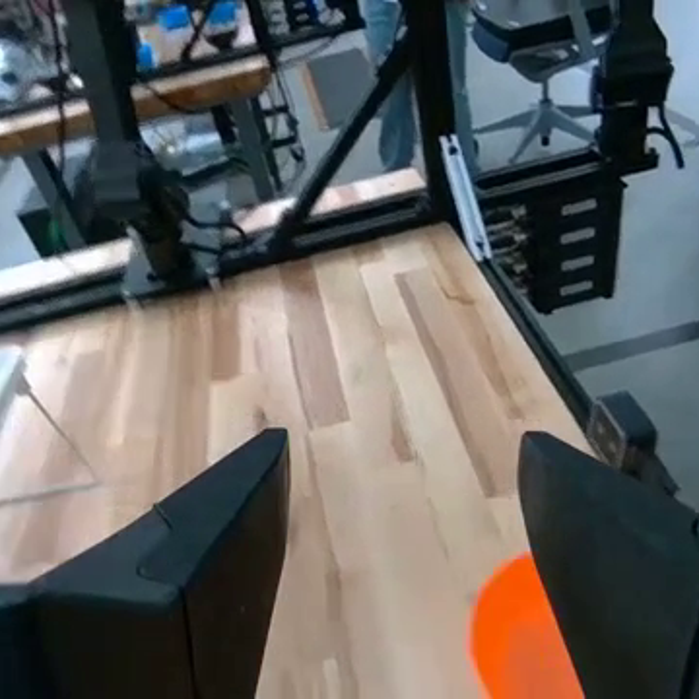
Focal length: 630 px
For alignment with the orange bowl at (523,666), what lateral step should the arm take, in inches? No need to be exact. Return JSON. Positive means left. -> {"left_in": -4}
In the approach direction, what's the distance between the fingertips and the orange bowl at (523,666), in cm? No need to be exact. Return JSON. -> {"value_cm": 20}
